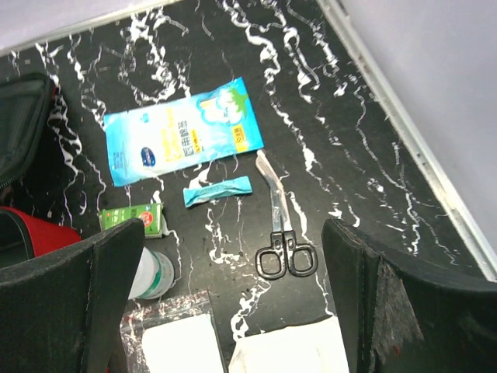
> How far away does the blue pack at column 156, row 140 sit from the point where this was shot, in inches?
about 13.8 in
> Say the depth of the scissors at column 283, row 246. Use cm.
about 31.5 cm
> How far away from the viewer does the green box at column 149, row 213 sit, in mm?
about 313 mm
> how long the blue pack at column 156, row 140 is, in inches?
about 6.9 in
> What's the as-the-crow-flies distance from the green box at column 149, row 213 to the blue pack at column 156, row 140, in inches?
about 3.5 in
